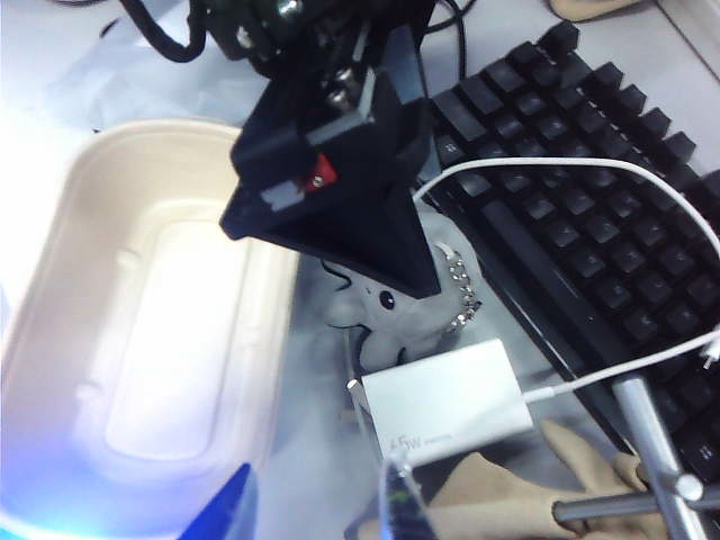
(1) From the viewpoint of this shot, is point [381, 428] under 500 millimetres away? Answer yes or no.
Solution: Yes.
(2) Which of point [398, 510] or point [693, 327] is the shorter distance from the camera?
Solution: Point [398, 510].
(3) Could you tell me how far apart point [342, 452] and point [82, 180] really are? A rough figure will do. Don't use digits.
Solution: One hundred eighty-one millimetres.
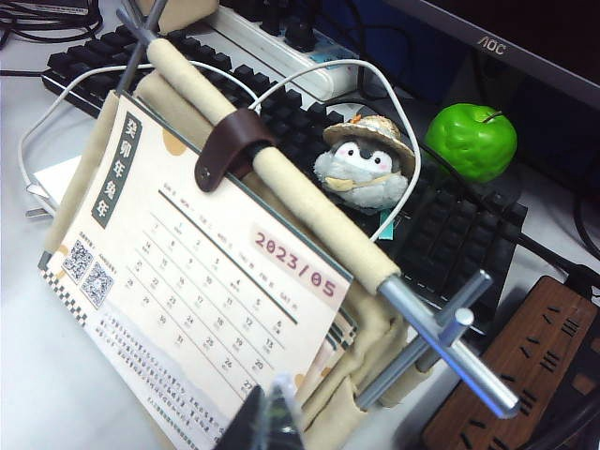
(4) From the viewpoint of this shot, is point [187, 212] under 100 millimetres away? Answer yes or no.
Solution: No.
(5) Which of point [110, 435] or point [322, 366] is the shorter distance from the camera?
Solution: Point [322, 366].
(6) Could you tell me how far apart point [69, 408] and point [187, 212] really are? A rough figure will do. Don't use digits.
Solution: One hundred twenty-one millimetres.
